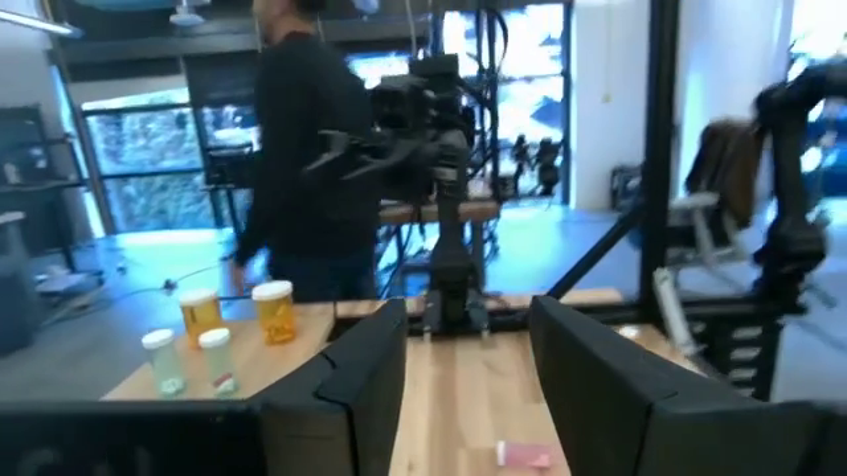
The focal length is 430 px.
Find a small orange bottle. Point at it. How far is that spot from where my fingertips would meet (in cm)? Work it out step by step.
Where the fingertips would meet: at (467, 317), depth ≈ 11.0 cm
Small orange bottle: at (271, 292), depth ≈ 49.9 cm
Ahead = object depth - fingertip depth = 49.9 - 11.0 = 38.9 cm
Right of the fingertips ≈ -19.2 cm
Down from the fingertips ≈ 4.0 cm
Straight-line distance = √(ahead² + right² + down²) = √(38.9² + (-19.2)² + 4.0²) = 43.6 cm
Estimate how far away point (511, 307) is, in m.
0.864
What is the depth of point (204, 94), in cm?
417.9
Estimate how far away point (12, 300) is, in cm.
268.1
